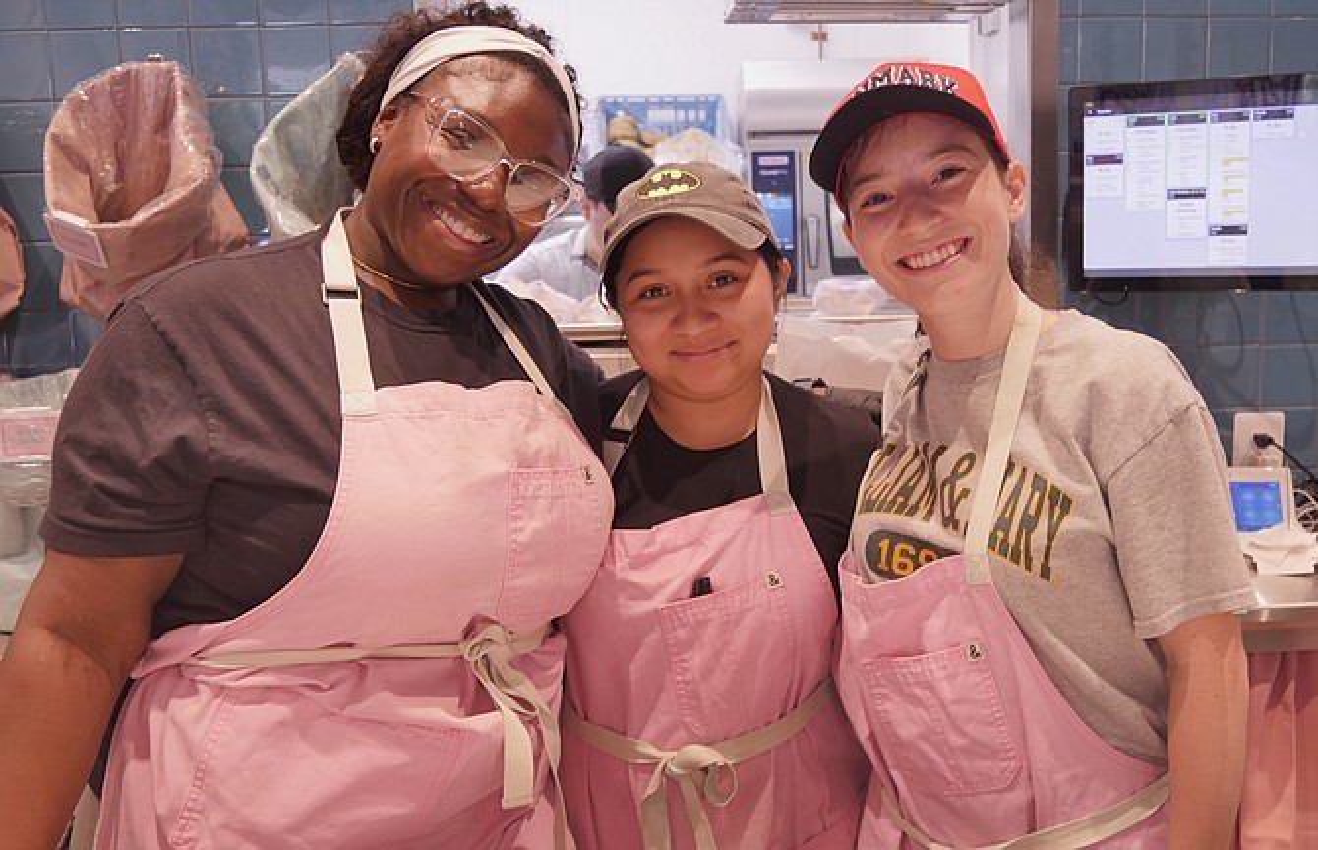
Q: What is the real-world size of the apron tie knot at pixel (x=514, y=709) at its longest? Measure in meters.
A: 0.15
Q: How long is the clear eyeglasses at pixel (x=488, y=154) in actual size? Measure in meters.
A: 0.16
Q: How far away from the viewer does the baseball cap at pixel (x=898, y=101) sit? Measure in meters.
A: 1.20
